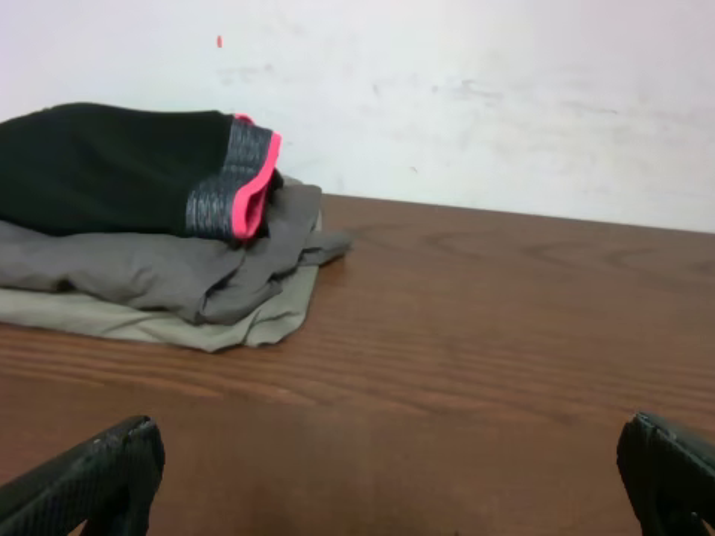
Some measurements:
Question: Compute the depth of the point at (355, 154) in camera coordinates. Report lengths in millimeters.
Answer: 593 mm

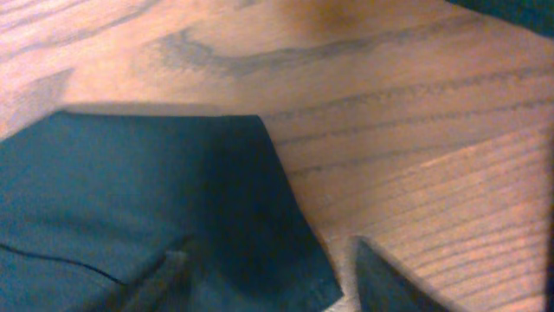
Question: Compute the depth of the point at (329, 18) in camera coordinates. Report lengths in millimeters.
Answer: 135 mm

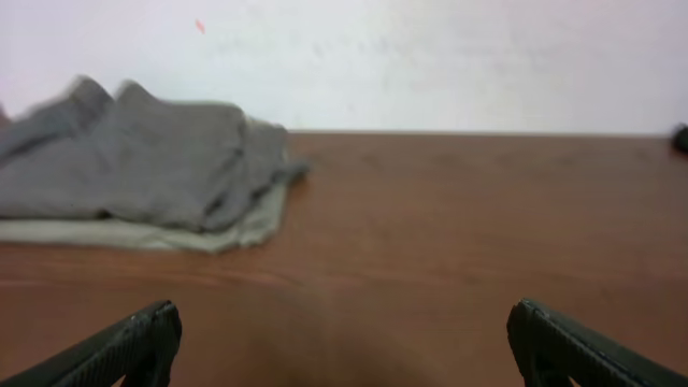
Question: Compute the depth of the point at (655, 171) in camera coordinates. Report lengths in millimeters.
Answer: 524 mm

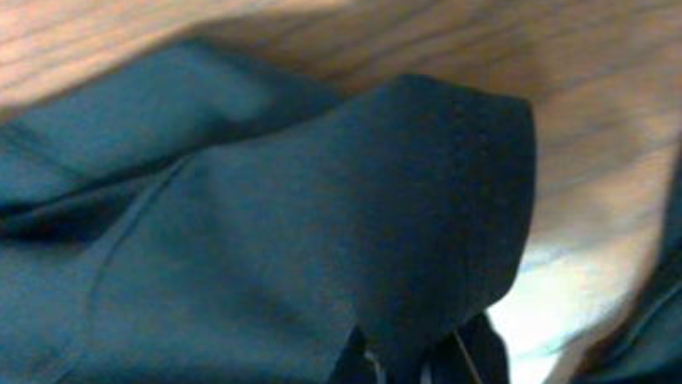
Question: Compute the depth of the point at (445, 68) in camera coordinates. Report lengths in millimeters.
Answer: 146 mm

